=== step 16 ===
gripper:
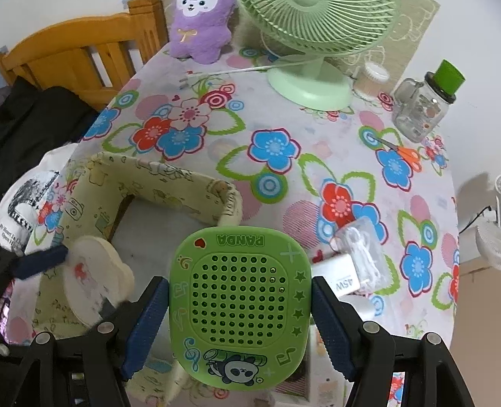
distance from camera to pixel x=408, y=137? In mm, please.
Around 385 mm.
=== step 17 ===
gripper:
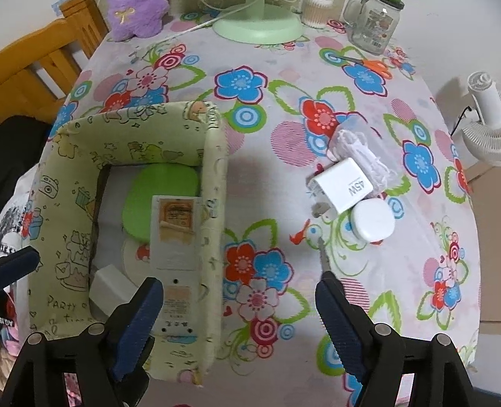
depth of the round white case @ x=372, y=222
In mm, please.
Around 226 mm.
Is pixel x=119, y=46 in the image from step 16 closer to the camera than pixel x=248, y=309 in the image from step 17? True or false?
False.
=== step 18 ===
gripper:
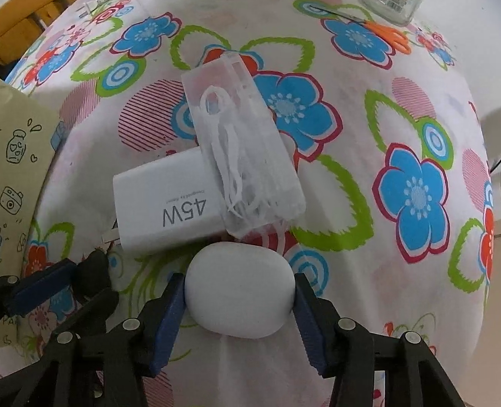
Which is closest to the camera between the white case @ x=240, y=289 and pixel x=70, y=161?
The white case @ x=240, y=289.
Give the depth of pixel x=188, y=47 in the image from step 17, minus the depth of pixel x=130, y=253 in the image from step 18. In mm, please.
234 mm.
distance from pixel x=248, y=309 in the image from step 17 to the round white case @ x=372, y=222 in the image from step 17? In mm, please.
Around 157 mm.
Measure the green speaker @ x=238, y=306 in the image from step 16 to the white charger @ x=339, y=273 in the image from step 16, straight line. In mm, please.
Around 178 mm.
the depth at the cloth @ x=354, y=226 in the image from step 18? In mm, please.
Around 132 mm.
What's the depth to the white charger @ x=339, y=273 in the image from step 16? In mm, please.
Around 244 mm.
